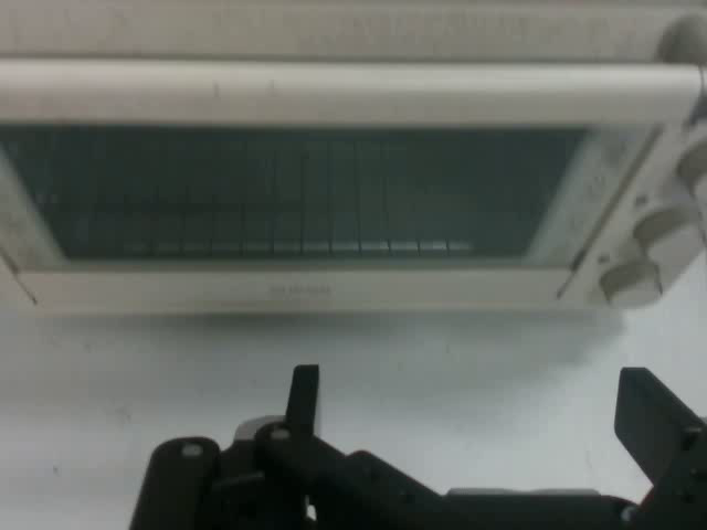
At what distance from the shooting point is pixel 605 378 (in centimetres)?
51.3

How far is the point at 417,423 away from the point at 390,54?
11.06 inches

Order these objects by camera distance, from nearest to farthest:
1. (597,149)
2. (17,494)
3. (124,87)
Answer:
(124,87), (597,149), (17,494)

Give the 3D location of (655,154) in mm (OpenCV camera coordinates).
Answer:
(162, -59, 362)

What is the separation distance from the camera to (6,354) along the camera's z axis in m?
0.500

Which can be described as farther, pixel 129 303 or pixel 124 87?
pixel 129 303

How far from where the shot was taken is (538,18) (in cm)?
29.4

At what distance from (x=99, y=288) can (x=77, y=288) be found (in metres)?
0.014

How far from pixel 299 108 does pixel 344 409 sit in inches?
10.84

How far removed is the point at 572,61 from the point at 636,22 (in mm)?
30

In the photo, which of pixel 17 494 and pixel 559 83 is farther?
pixel 17 494

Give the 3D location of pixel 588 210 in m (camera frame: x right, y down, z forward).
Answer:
(0.143, -0.033, 0.410)

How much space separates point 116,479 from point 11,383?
0.111 m

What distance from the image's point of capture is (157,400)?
1.599 feet

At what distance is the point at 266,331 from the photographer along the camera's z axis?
1.706 feet

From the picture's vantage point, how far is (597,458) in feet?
1.573

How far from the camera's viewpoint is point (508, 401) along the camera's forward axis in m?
0.499

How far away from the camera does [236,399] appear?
1.609 ft

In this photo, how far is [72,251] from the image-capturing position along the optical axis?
438mm

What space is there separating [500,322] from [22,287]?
0.351 m

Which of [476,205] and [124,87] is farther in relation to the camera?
[476,205]

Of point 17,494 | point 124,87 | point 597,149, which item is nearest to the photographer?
point 124,87

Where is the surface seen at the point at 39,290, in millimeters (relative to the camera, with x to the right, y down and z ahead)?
(-217, 18, 464)
